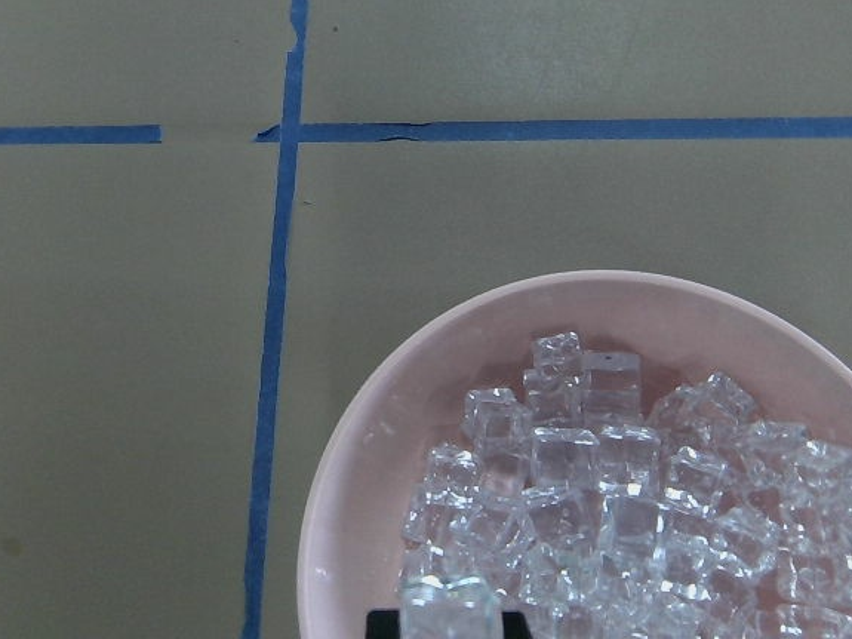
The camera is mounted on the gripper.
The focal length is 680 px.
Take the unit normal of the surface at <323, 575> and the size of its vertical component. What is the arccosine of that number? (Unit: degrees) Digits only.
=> 78
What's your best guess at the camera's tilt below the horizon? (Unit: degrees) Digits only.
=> 82
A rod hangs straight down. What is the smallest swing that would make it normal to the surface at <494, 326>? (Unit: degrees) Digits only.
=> 72
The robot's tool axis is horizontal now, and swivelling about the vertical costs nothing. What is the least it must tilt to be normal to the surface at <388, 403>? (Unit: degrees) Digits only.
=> 18
